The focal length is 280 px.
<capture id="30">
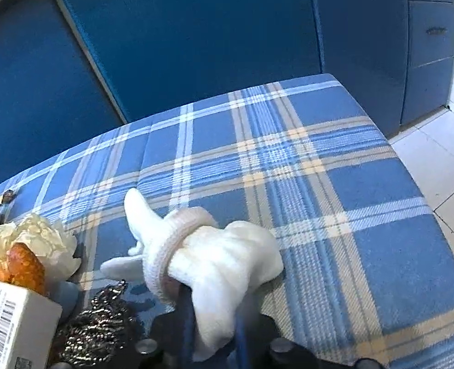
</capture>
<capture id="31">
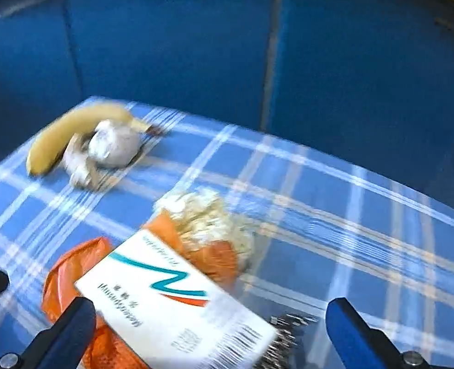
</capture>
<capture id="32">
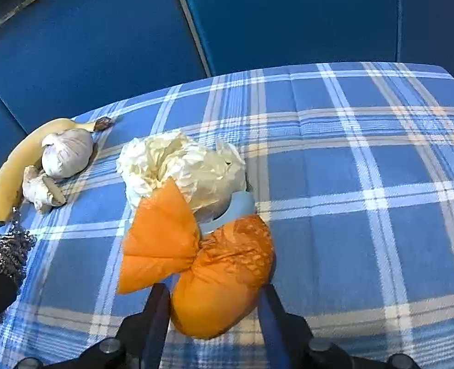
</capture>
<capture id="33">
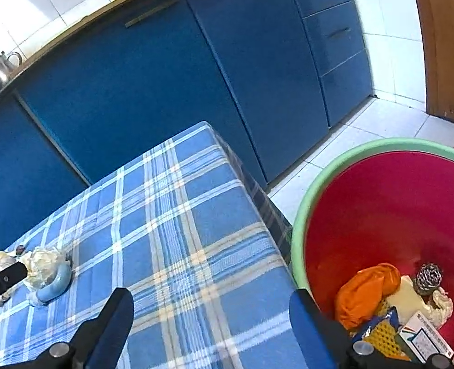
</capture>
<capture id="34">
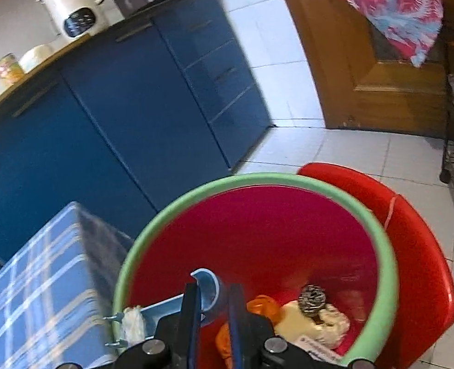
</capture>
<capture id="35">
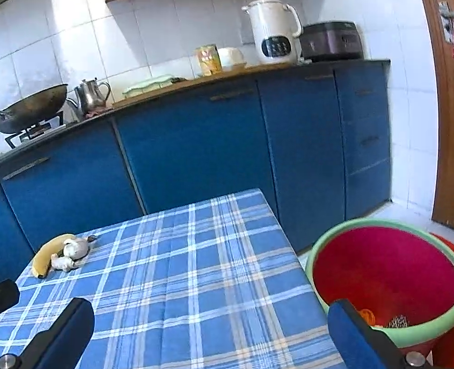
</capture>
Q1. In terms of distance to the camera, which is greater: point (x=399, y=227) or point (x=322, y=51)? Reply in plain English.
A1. Point (x=322, y=51) is deeper.

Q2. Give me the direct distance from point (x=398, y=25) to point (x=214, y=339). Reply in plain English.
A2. It comes to 142.8 centimetres.

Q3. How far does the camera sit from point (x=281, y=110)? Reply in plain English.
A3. About 96.2 centimetres.

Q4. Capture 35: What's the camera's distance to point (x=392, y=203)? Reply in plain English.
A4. That's 139.7 centimetres.

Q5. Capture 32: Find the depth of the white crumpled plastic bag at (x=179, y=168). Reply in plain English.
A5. About 13.6 centimetres.

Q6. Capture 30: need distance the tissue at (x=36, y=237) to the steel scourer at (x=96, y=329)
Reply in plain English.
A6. The distance is about 8.2 centimetres.

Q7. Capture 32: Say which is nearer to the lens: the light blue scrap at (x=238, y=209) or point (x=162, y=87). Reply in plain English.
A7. The light blue scrap at (x=238, y=209) is nearer.

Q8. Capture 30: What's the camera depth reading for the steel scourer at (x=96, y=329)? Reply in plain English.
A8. 9.9 centimetres or so.

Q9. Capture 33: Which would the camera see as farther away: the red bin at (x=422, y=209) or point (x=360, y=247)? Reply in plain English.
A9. Point (x=360, y=247).

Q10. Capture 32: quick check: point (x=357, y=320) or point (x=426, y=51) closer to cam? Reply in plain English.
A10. That's point (x=357, y=320).

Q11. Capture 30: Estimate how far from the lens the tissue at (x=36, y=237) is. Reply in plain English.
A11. The tissue at (x=36, y=237) sits about 14.3 centimetres away.

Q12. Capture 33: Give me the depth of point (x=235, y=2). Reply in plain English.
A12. 68.8 centimetres from the camera.

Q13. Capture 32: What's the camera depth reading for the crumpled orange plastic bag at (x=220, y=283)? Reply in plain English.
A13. The depth is 11.1 centimetres.

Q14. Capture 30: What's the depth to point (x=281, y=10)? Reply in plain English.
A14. It's about 49.5 centimetres away.

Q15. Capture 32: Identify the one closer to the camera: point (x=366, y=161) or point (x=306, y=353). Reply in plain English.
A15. Point (x=306, y=353).

